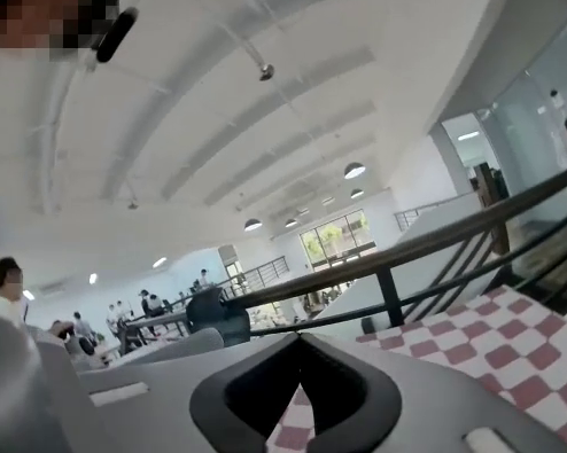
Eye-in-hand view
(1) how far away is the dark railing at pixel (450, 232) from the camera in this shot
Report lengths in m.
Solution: 0.48
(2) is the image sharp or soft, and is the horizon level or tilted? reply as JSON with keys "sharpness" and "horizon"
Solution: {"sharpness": "soft", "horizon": "tilted"}
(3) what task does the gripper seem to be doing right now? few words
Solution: no clear task, nothing visibly held
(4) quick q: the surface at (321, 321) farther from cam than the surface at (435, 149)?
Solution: no
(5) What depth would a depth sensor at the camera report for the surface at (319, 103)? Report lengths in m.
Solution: 3.07
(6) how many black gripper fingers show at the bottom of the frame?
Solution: two
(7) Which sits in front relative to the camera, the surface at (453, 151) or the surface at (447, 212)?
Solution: surface at (447, 212)
